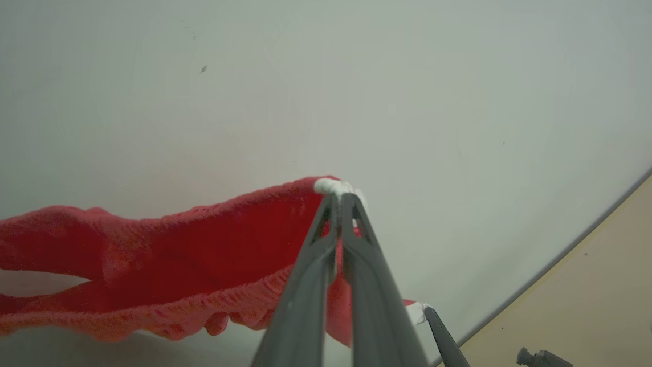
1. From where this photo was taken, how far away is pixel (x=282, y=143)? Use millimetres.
I'd say 401 mm.
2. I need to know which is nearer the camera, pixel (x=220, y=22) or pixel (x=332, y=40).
Going with pixel (x=220, y=22).
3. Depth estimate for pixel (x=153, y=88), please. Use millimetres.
308 mm or so.
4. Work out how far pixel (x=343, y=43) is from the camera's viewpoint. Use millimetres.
I'd estimate 372 mm.
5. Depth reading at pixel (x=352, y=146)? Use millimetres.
Estimated at 448 mm.
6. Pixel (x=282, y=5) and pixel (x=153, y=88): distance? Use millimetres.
The distance is about 174 mm.
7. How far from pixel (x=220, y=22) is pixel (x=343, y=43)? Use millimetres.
Around 154 mm.
